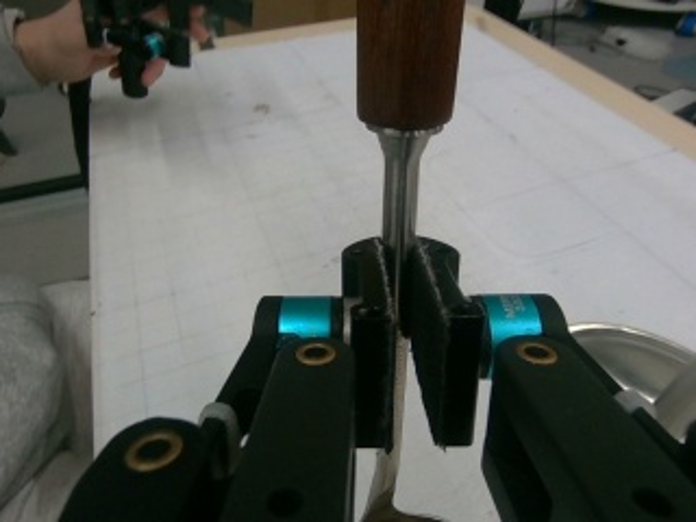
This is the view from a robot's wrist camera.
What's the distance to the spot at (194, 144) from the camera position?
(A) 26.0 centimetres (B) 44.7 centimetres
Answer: (B)
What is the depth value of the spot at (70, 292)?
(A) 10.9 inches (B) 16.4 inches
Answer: (B)
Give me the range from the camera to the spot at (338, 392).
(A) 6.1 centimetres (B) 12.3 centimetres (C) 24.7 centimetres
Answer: (A)
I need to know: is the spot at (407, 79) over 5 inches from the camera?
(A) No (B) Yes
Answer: (A)
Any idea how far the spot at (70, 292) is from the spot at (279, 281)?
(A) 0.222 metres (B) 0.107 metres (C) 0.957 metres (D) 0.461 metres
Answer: (A)
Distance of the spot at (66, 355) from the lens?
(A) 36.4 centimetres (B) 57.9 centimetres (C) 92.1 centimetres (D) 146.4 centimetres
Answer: (A)
